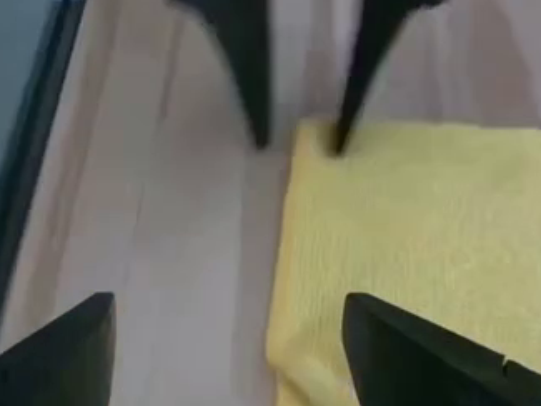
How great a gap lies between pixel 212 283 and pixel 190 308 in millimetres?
14

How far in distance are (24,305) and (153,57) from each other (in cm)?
14.9

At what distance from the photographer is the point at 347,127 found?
9.23 inches

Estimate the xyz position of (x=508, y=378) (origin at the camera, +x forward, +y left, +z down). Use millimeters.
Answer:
(74, -30, 22)

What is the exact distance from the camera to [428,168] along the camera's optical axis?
0.824 ft

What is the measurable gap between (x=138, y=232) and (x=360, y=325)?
15.4 centimetres

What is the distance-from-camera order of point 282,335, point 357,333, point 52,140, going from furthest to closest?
point 52,140 > point 282,335 > point 357,333

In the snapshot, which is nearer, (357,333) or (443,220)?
(357,333)

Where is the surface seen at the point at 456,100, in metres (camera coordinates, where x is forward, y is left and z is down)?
(0.275, -0.086, -0.048)

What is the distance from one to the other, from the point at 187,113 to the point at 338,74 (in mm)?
79

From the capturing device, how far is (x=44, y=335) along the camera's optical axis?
0.077 metres

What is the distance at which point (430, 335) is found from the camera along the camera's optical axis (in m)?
0.088

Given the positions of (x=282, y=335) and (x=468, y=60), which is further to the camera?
(x=468, y=60)

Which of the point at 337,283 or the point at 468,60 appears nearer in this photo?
the point at 337,283

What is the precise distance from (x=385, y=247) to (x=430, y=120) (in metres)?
0.074

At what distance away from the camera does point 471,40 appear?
0.295 metres

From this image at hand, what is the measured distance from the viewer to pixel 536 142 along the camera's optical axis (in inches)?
10.33

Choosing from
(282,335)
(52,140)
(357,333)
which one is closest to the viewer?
(357,333)

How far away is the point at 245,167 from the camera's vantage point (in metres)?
0.254

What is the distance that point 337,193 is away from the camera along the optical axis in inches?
9.53

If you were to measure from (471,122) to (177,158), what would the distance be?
5.40 inches

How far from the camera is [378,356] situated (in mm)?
93

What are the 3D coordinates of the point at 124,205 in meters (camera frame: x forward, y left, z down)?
(0.242, 0.068, 0.001)
